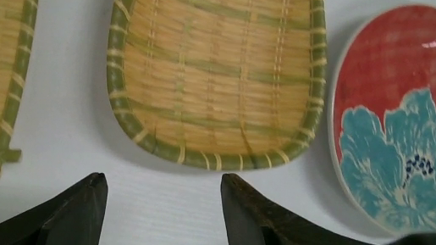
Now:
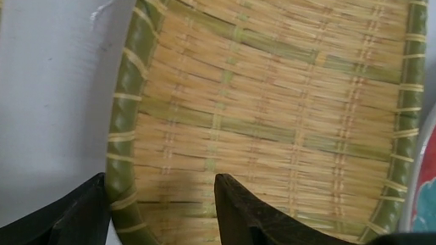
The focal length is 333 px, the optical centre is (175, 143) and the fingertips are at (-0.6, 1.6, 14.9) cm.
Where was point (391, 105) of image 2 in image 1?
[306, 45]
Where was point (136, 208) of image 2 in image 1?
[127, 102]
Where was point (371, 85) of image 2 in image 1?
[291, 32]
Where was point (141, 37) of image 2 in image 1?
out of view
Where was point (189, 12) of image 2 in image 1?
out of view
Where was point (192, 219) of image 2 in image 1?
[167, 120]
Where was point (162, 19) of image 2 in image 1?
out of view
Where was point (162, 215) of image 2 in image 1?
[145, 113]
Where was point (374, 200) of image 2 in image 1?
[301, 112]
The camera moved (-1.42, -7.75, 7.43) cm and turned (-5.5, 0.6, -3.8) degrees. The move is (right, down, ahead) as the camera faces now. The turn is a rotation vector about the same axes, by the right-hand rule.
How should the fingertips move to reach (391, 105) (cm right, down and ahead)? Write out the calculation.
In image 1: (306, 45)
Lens distortion: small
Corrected for the turn = (306, 45) rotated by (5.5, -0.6, 3.8) degrees = (314, 19)
Disparity in y = 19 - 105 = -86 px
Pixels from centre = 19 - 143 = -124 px
Depth = (focal length · move down - pixels from centre · move ahead) / disparity = (333 · (-7.75) - (-124) · 7.43) / (-86) = (-2580.75 - (-921.32)) / (-86) = -1659.43 / (-86) = 19.3 cm
Right of the camera ≈ 12.7 cm
Down from the camera ≈ -2.2 cm
From the fingertips = (right, down, depth) - fingertips = (12.7, -2.2, 19.3) - (-0.6, 1.6, 14.9) = (13.3, -3.8, 4.4) cm
Between the fingers? no
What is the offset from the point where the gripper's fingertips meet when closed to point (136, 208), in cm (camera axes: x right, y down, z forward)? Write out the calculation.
In image 1: (127, 102)
Lens distortion: small
Corrected for the turn = (127, 102) rotated by (5.5, -0.6, 3.8) degrees = (127, 66)
Disparity in y = 66 - 208 = -142 px
Pixels from centre = 66 - 143 = -77 px
Depth = (focal length · move down - pixels from centre · move ahead) / disparity = (333 · (-7.75) - (-77) · 7.43) / (-142) = (-2580.75 - (-572.11)) / (-142) = -2008.64 / (-142) = 14.1 cm
Right of the camera = (x - centre x) · depth / focal length = (136 - 175) · 14.1 / 333 = -1.7 cm
Down from the camera = (y - centre y) · depth / focal length = (208 - 143) · 14.1 / 333 = 2.8 cm
From the fingertips = (right, down, depth) - fingertips = (-1.7, 2.8, 14.1) - (-0.6, 1.6, 14.9) = (-1.1, 1.2, -0.8) cm
Between the fingers? yes
